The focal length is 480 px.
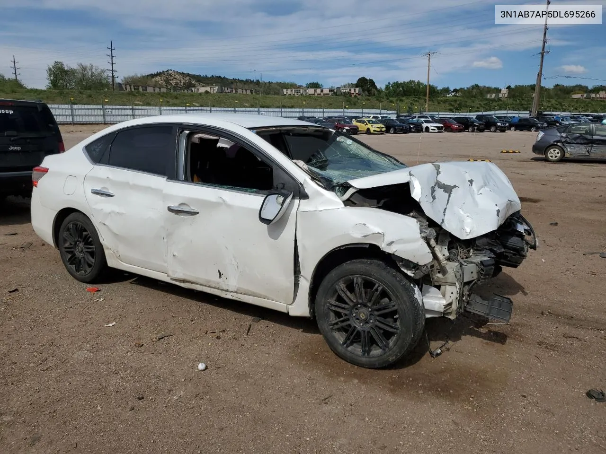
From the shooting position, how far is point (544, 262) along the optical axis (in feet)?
19.2

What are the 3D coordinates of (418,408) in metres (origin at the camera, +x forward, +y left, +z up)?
(3.06, -0.73, -1.15)

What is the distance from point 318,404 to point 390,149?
835 inches

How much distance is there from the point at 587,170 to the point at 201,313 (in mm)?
14500

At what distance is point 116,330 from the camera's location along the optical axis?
13.5ft

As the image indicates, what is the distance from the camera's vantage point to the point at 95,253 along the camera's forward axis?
4.86 m

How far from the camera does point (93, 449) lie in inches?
106

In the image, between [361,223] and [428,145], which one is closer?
[361,223]

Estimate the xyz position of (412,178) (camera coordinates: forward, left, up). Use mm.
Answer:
(3490, -791, 350)

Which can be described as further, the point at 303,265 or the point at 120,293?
the point at 120,293

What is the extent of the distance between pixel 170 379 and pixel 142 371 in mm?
244

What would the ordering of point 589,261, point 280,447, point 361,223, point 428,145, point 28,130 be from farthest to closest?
1. point 428,145
2. point 28,130
3. point 589,261
4. point 361,223
5. point 280,447

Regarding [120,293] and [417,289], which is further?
[120,293]

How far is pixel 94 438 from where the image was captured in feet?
9.15

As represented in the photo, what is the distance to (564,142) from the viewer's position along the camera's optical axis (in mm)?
17094

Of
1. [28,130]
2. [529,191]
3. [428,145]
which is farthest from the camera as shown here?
[428,145]

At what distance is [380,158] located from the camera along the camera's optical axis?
16.3 ft

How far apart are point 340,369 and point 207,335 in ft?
3.89

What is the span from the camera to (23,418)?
296cm

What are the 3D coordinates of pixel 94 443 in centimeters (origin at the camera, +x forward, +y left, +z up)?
(274, 118, -123)

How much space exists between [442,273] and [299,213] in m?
1.11

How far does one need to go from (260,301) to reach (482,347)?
70.5 inches

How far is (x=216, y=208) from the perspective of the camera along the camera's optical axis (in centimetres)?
388
